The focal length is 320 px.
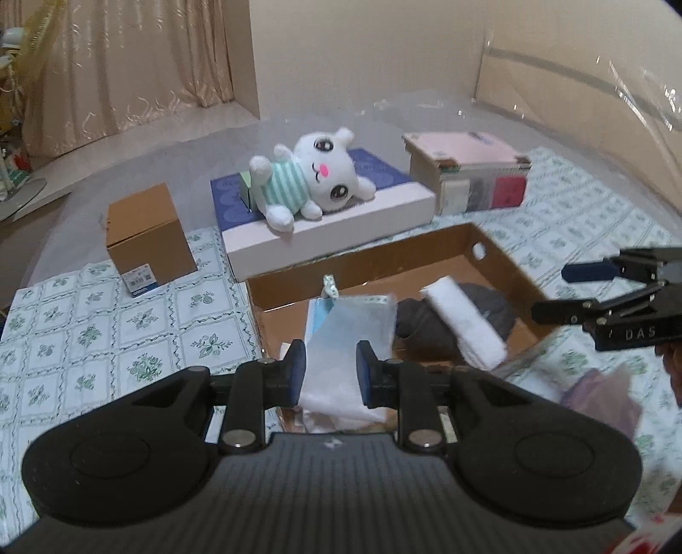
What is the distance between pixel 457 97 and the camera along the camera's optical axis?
57.03 inches

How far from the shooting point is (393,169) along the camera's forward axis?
602 millimetres

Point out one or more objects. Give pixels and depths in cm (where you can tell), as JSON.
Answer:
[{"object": "dark cap", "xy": [490, 303], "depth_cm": 35.8}, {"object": "purple packet", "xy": [605, 392]}, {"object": "white plush bunny", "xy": [311, 183], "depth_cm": 44.1}, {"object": "small brown carton", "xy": [147, 239], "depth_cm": 40.5}, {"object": "white rolled paper towel", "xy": [465, 328], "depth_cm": 31.6}, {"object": "shallow cardboard box", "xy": [384, 260], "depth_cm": 42.9}]

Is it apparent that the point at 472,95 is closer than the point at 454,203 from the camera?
No

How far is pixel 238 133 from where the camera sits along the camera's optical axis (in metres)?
1.009

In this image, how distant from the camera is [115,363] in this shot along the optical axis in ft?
1.119

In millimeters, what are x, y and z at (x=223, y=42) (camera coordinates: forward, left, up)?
(1352, 599, 1257)

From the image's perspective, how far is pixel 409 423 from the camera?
6.5cm

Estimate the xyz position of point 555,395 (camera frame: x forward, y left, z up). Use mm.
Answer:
(290, -268, -151)

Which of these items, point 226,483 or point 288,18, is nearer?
point 226,483

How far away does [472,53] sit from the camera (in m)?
1.309

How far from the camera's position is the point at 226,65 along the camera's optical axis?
1452 mm

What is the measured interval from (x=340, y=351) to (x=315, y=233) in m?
0.216

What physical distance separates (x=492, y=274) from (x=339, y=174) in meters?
0.268

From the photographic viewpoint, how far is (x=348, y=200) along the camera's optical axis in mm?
509

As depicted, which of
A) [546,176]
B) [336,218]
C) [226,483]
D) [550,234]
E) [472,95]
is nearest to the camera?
[226,483]

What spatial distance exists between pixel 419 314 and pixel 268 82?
113.7 cm

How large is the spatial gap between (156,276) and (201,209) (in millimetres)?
223
